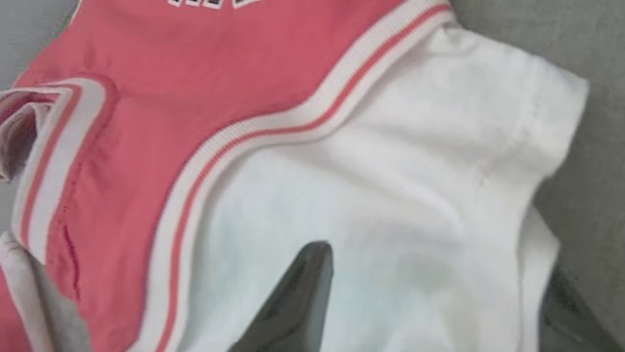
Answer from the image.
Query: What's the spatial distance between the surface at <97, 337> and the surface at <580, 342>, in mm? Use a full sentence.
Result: Measured point to point, the surface at <97, 337> and the surface at <580, 342> are 142 mm apart.
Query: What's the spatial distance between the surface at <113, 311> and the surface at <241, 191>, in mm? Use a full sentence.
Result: Measured point to point, the surface at <113, 311> and the surface at <241, 191> are 54 mm apart.
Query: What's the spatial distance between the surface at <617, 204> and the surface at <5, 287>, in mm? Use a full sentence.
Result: Measured point to point, the surface at <617, 204> and the surface at <5, 287> are 216 mm apart.
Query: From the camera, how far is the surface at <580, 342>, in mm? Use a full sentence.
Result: From the viewpoint of this photo, the surface at <580, 342> is 66 mm away.
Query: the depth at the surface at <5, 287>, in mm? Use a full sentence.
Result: The camera sees the surface at <5, 287> at a depth of 201 mm.
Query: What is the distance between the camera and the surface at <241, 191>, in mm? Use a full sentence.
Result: The camera depth at the surface at <241, 191> is 143 mm.
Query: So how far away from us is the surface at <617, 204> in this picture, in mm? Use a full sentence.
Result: Along the camera's viewing axis, the surface at <617, 204> is 95 mm out.
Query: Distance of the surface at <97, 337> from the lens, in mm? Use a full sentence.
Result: The camera sees the surface at <97, 337> at a depth of 156 mm.
